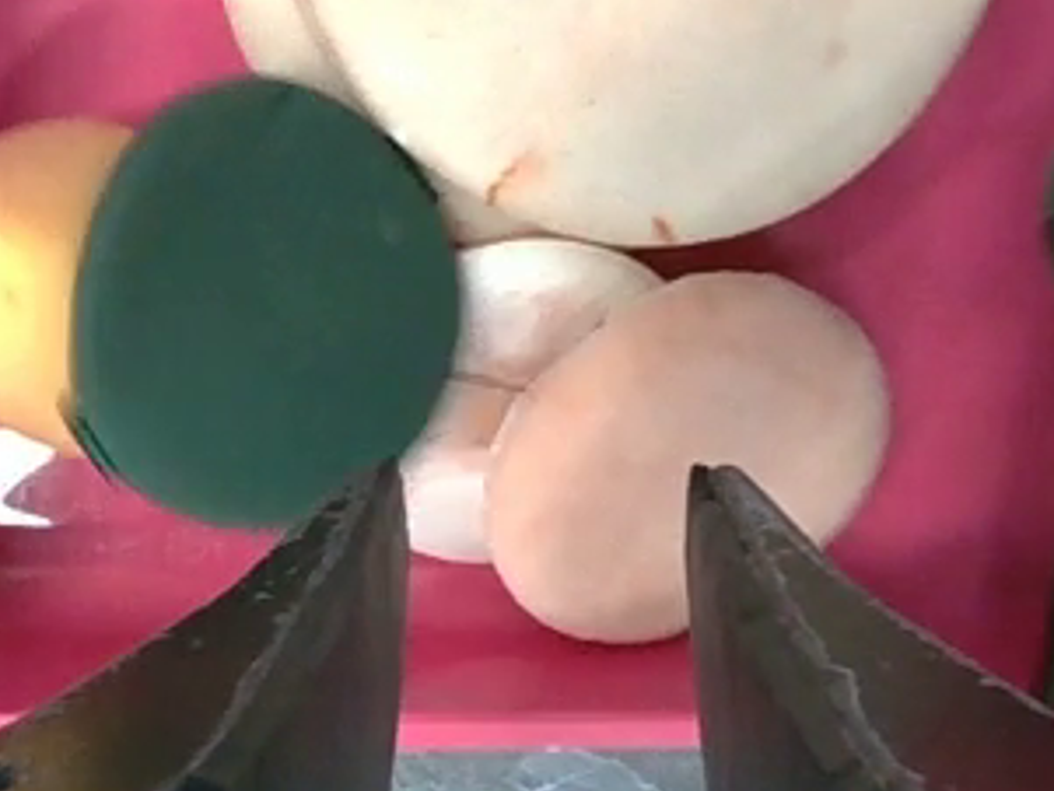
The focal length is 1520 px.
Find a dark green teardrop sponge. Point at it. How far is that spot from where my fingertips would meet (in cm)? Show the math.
Where the fingertips would meet: pixel (543, 495), depth ≈ 15.0 cm
Dark green teardrop sponge: pixel (264, 292), depth ≈ 17.0 cm
Forward = object depth - fingertip depth = 17.0 - 15.0 = 2.0 cm
Right of the fingertips ≈ -3.2 cm
Down from the fingertips ≈ -2.0 cm
Distance = √(forward² + right² + down²) = √(2.0² + (-3.2)² + (-2.0)²) = 4.3 cm
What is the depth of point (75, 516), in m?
0.216
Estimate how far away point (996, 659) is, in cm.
24.6
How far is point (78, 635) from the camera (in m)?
0.205
